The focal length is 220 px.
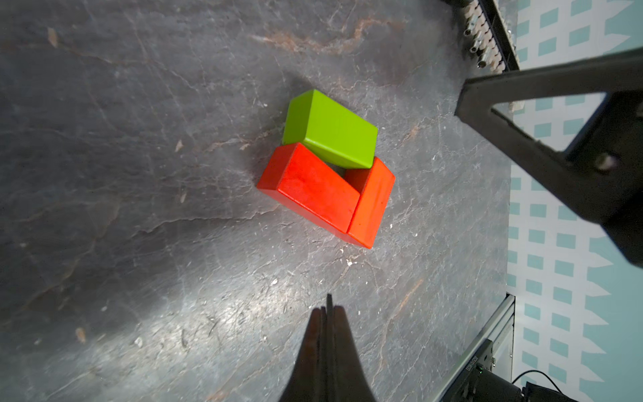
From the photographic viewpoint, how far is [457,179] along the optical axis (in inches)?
12.95

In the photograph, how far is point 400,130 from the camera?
233mm

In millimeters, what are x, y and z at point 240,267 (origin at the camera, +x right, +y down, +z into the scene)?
(-50, 41, 136)

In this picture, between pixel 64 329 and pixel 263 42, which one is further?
pixel 263 42

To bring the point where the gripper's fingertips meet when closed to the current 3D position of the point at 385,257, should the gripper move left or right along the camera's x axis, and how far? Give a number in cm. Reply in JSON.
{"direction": "right", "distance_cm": 6.1}

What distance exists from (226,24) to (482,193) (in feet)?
1.452

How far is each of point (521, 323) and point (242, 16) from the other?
2.711ft

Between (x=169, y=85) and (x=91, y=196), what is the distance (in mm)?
58

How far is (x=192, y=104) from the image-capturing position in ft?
0.382

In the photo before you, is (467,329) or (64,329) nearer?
(64,329)

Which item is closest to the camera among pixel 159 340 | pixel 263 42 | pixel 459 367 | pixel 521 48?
pixel 159 340

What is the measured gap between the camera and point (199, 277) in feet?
0.401

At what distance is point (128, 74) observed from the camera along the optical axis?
3.96 inches

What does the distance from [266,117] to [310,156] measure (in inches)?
1.58

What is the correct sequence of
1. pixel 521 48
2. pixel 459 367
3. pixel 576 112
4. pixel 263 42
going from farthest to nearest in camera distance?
pixel 521 48
pixel 576 112
pixel 459 367
pixel 263 42

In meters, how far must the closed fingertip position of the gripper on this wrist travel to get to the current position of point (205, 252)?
0.074

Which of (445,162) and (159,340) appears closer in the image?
(159,340)

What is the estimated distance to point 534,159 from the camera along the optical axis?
11.5cm

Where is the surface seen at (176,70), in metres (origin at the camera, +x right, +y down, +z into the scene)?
(-0.074, -0.058, 0.112)

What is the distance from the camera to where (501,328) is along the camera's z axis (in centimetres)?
50.9

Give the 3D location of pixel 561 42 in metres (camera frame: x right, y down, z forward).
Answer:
(0.538, -0.326, 0.508)

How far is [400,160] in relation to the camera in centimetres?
23.5

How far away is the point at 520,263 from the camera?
577 mm

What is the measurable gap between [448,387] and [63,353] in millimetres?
443

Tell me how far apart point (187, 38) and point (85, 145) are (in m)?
0.066

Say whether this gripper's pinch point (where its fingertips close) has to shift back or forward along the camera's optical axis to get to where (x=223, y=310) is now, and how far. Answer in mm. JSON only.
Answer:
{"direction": "forward", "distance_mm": 35}

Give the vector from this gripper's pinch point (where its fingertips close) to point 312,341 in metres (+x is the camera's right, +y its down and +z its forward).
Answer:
(-0.004, -0.005, -0.021)
